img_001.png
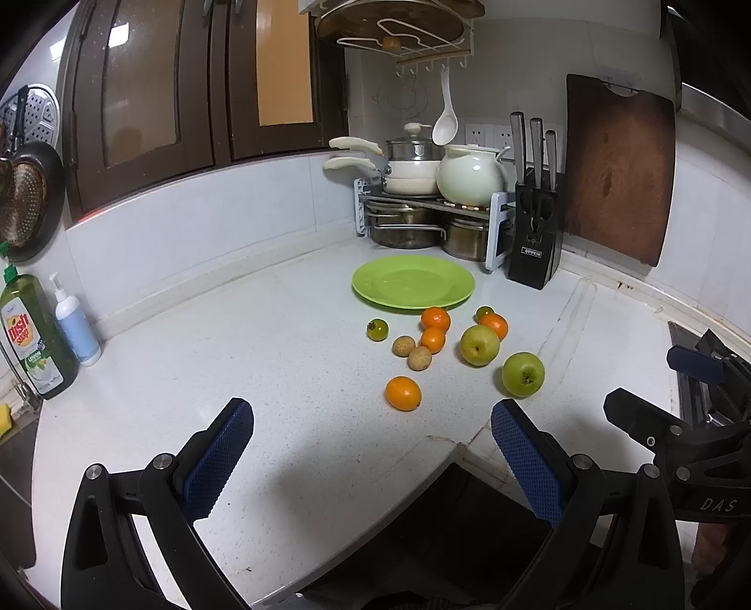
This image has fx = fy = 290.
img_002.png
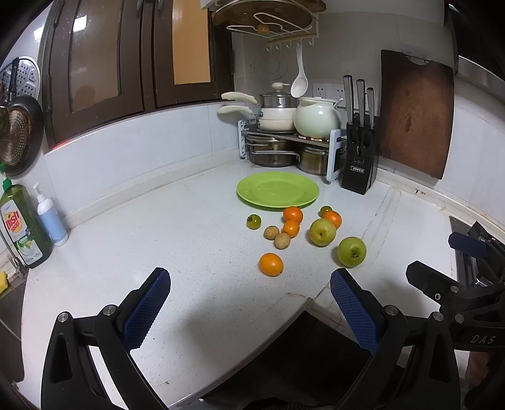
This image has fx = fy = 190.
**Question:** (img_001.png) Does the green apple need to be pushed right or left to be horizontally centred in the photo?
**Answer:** left

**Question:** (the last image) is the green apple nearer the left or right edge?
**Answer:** right

